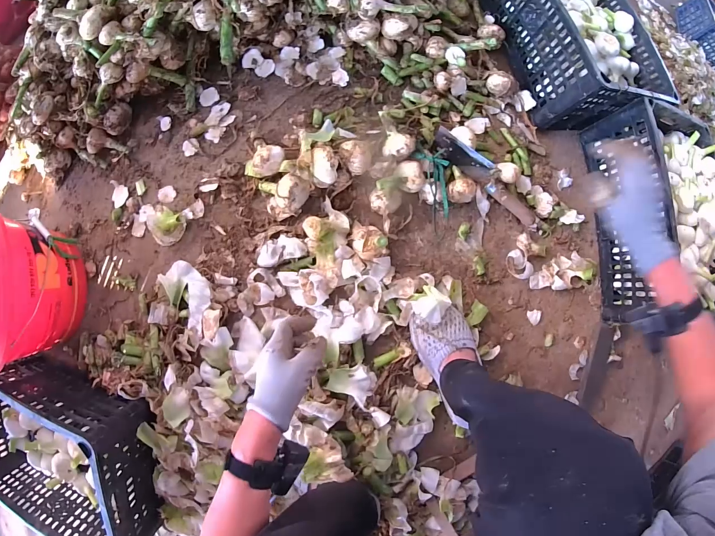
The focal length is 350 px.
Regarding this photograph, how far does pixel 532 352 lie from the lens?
0.583 meters

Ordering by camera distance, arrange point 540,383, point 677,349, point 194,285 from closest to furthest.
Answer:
point 677,349 → point 194,285 → point 540,383

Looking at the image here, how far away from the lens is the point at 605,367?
1.903ft

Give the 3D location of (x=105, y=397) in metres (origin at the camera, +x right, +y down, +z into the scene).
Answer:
(-0.423, 0.203, 0.433)

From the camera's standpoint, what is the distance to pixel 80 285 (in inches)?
18.23

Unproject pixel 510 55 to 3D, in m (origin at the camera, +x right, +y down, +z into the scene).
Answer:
(0.311, -0.453, 0.576)

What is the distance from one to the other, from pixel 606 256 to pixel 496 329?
294 mm

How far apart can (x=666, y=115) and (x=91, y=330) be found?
1.127 meters

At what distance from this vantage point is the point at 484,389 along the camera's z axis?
0.352m

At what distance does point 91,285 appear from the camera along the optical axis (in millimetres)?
494

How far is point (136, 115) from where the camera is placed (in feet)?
1.674

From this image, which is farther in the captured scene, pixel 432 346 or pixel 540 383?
pixel 540 383

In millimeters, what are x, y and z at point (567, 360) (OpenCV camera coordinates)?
(418, 179, 583)

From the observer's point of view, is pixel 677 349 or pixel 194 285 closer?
pixel 677 349

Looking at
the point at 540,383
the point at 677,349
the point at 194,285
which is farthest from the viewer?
the point at 540,383

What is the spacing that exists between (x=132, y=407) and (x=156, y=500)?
0.656 feet

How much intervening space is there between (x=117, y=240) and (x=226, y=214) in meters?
0.214

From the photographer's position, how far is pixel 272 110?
1.787ft

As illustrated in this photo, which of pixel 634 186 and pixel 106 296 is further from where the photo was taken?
pixel 106 296

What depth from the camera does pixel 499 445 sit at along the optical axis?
0.800ft

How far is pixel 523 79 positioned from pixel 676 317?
0.534 meters

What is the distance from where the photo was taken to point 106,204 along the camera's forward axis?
50.1 centimetres

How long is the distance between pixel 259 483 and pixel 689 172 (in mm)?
855
